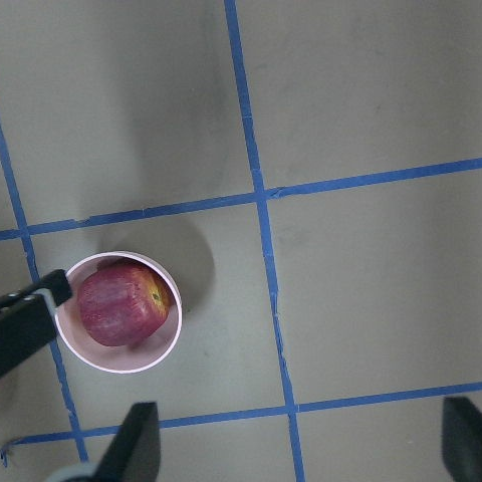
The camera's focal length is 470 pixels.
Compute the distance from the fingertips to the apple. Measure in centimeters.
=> 29.6 cm
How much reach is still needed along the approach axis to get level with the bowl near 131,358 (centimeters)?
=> 29.4 cm
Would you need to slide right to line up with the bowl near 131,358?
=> no
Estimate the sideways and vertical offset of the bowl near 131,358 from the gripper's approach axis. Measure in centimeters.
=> 14.6 cm left, 8.9 cm down
